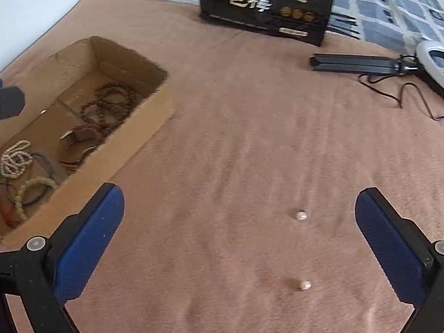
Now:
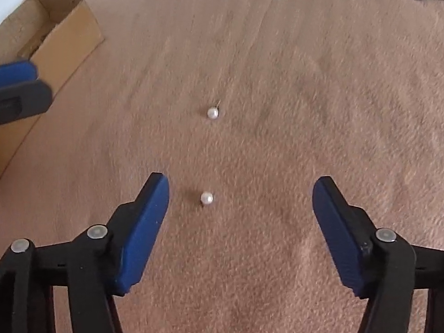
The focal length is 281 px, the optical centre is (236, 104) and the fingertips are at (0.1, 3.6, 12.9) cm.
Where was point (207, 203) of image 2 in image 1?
[305, 289]
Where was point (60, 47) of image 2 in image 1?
[140, 121]
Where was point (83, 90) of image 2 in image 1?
[158, 169]
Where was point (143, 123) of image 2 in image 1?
[238, 218]
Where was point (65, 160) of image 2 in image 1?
[151, 243]
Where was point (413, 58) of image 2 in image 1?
[434, 175]
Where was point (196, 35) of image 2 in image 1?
[274, 136]
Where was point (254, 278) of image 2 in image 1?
out of view
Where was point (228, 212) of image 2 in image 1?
[319, 294]
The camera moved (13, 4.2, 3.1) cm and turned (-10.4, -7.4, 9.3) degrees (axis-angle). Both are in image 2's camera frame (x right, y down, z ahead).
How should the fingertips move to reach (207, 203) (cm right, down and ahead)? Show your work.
Match in image 1: (305, 289)
Lens distortion: too large to triangulate
Depth by eye ≈ 18.6 cm
Right of the camera ≈ -2.0 cm
Down from the camera ≈ 6.9 cm
Offset = (right, down, depth) - fingertips = (-2.0, 6.9, 18.6) - (0.1, 3.6, 12.9) = (-2.1, 3.3, 5.7) cm
Between the fingers? no
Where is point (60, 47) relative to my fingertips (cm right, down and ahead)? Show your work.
Match in image 1: (140, 121)
Lens distortion: too large to triangulate
Depth by eye ≈ 25.7 cm
Right of the camera ≈ -19.1 cm
Down from the camera ≈ -6.2 cm
Offset = (right, down, depth) - fingertips = (-19.1, -6.2, 25.7) - (0.1, 3.6, 12.9) = (-19.2, -9.8, 12.8) cm
Between the fingers? no
